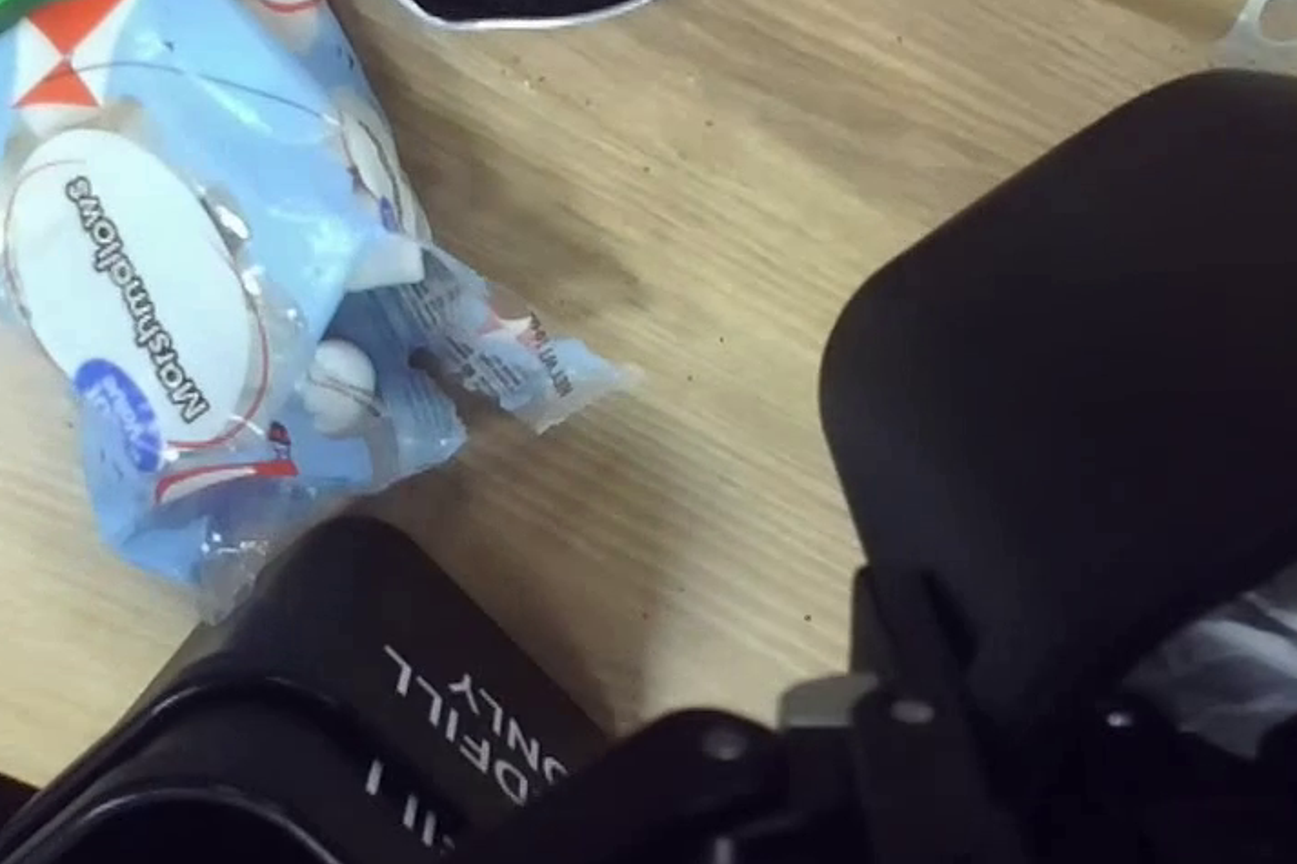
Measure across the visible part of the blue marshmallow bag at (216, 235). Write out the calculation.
True span ≈ 16.9 cm
Opposite edges: (59, 0), (383, 486)
Span in the image = √((383 - 59)² + (486 - 0)²) = 584 px
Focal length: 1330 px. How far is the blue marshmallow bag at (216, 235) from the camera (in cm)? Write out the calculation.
Distance from the camera = focal length · true span / span in the image = 1330 · 16.9 / 584 = 38.5 cm
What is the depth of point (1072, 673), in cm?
12.3
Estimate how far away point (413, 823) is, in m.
0.33
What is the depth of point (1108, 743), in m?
0.12
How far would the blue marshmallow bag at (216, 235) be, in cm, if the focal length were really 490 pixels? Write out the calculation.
Distance from the camera = focal length · true span / span in the image = 490 · 16.9 / 584 = 14.2 cm
